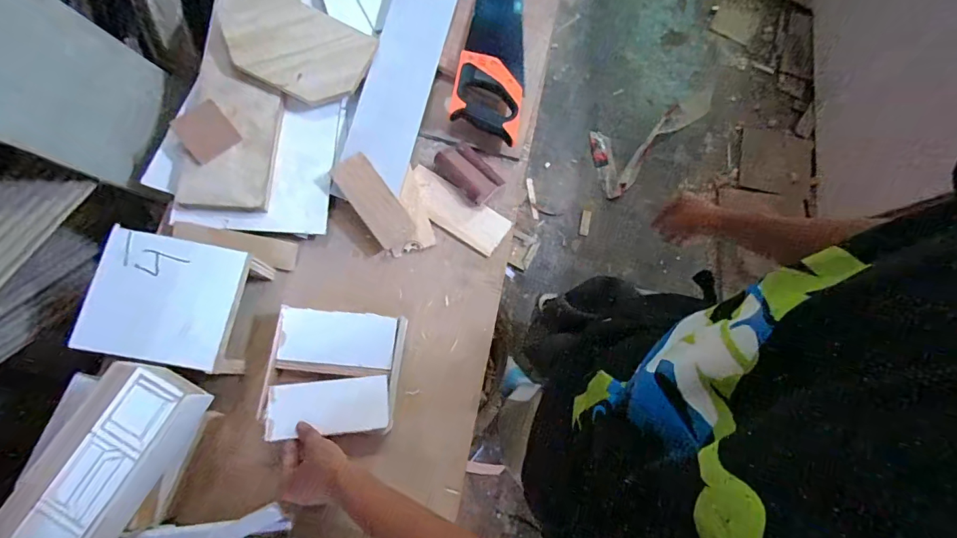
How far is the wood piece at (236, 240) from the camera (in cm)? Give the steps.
Opposite edges: (171, 235), (297, 257)
True size ≈ 19.0 cm
Size in pixels = √((297 - 171)² + (257 - 235)²) = 128 px
Focal length ≈ 440 px
Distance = focal length × true size / size in pixels = 440 × 19.0 / 128 = 65.3 cm
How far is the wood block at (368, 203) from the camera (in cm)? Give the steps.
Opposite edges: (341, 160), (406, 245)
True size ≈ 16.5 cm
Size in pixels = √((406 - 341)² + (245 - 160)²) = 107 px
Distance = focal length × true size / size in pixels = 440 × 16.5 / 107 = 67.9 cm
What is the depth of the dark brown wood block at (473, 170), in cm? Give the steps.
Opposite edges: (441, 150), (494, 194)
True size ≈ 11.3 cm
Size in pixels = √((494 - 441)² + (194 - 150)²) = 69 px
Distance = focal length × true size / size in pixels = 440 × 11.3 / 69 = 72.1 cm
